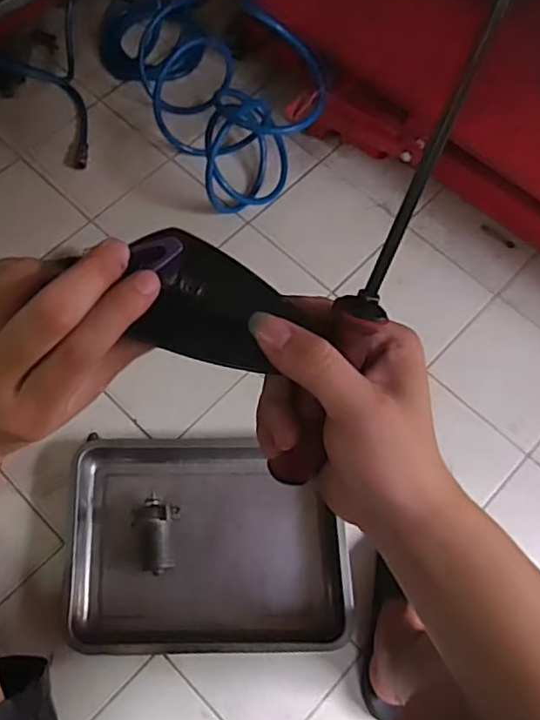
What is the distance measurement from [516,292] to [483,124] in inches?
10.94

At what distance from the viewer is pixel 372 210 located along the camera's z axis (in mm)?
1111

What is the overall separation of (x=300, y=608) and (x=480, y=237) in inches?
27.87

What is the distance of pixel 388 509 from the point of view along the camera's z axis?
0.287 m

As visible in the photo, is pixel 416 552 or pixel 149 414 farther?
pixel 149 414

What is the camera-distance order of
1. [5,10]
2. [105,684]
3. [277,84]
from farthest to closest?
[277,84]
[5,10]
[105,684]

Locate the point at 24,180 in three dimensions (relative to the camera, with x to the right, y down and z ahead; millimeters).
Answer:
(-453, -326, 1051)

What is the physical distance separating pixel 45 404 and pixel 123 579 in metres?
0.635

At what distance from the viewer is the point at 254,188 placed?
1101 millimetres

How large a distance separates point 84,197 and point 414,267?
1.988 ft

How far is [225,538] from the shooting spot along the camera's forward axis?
0.851 metres

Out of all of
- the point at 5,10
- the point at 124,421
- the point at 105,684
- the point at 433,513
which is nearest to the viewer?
the point at 433,513

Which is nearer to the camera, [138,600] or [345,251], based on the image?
[138,600]

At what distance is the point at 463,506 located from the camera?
1.000ft

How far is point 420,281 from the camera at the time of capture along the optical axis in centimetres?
111.6

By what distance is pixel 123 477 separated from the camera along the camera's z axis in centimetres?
85.1

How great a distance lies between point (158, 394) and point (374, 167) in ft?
1.885

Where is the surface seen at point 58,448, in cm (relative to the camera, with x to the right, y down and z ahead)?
(-32.8, 13.9, 87.6)

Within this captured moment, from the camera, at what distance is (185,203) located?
3.533ft

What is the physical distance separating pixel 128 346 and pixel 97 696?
2.177 feet

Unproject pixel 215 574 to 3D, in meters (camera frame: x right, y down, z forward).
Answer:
(-0.082, 0.306, 0.832)

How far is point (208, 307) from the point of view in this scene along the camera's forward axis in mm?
288

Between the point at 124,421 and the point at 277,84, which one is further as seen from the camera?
the point at 277,84
